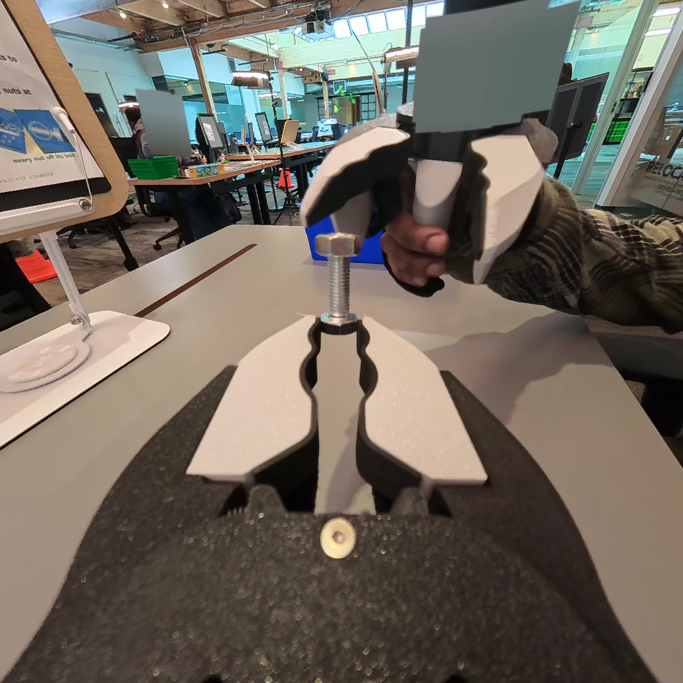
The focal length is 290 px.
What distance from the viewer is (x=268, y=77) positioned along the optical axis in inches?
99.30

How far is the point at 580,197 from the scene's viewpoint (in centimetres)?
387.0

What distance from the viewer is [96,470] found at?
22.5 centimetres

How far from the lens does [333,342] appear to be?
1.122 ft

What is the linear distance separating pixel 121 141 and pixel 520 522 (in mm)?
3753

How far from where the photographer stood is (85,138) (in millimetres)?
305

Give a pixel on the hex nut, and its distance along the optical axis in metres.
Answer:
(338, 318), 0.124 metres

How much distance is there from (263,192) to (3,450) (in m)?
3.599

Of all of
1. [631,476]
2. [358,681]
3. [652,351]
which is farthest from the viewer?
[652,351]

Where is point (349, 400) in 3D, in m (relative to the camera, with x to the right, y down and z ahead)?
(0.008, 0.055, 0.270)

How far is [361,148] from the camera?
0.473 feet

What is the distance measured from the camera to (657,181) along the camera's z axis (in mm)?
2869

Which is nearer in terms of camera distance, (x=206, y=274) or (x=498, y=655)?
(x=498, y=655)

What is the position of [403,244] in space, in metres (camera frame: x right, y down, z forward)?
(0.044, -0.070, 0.205)

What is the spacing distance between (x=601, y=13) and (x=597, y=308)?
6.352 meters

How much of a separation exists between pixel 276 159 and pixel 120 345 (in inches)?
124.46

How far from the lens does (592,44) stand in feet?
12.558

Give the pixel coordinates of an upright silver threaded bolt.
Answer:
[338,275]

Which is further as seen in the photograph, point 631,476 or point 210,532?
point 631,476
